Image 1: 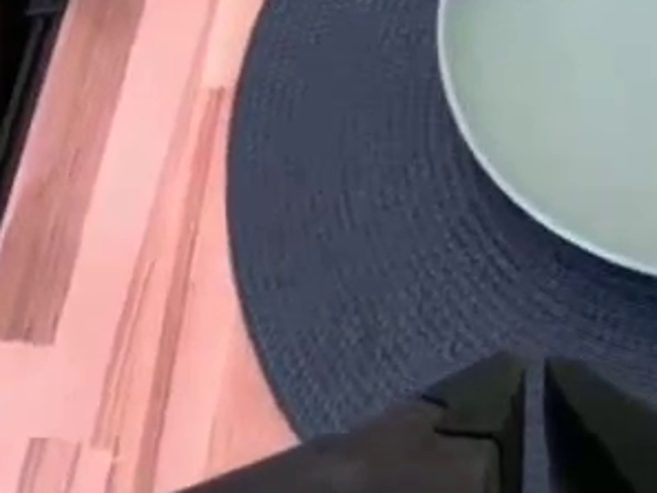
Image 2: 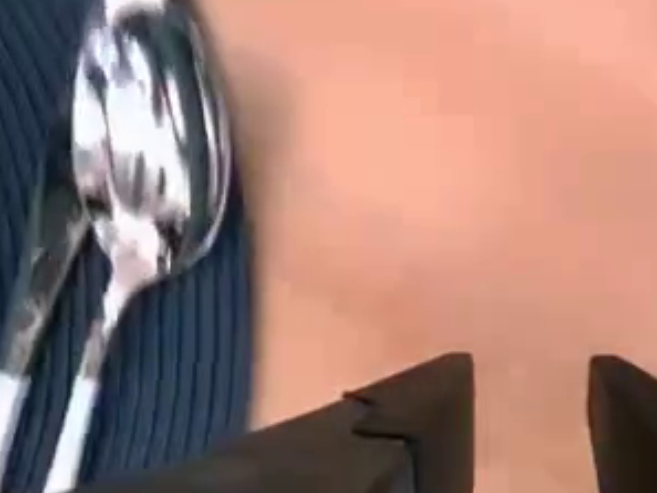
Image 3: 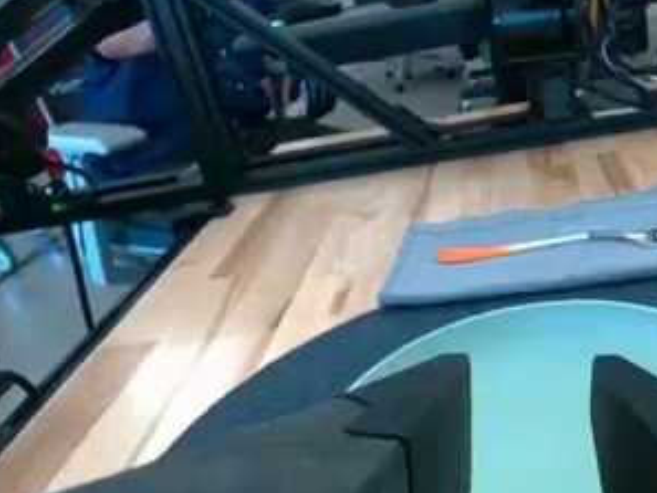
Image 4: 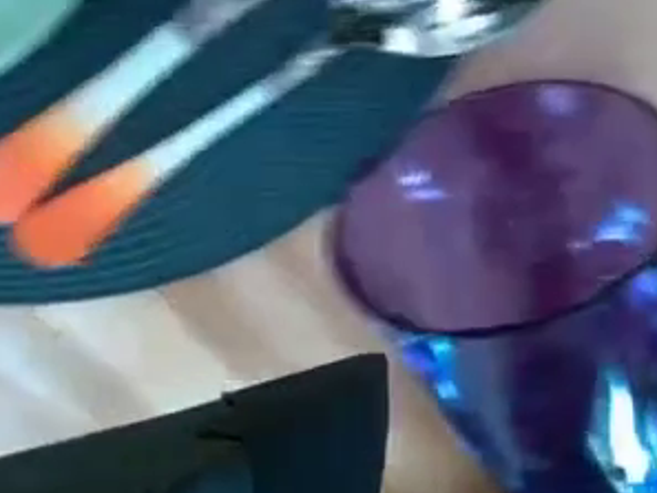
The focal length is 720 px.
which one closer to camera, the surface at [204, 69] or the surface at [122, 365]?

The surface at [204, 69]

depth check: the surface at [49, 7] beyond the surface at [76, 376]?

Nope

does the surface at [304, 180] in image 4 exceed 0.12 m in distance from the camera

Yep

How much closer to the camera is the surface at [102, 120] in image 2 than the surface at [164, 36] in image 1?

0.163 m

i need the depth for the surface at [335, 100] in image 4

Around 0.213 m

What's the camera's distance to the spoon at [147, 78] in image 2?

Around 0.188 m

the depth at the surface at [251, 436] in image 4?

Around 0.075 m

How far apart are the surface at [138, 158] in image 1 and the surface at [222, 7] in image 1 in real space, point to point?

Around 0.078 m

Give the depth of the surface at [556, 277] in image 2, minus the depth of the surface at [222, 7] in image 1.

-0.171 m

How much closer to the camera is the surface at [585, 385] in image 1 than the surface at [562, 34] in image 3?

0.572 m

